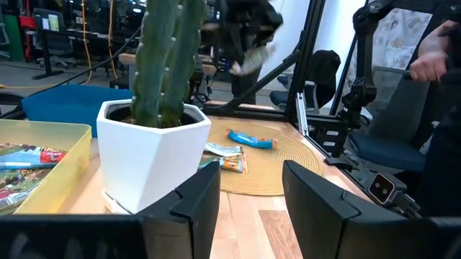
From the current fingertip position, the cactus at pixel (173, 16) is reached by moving seven centimetres left, nine centimetres up and seventeen centimetres forward.
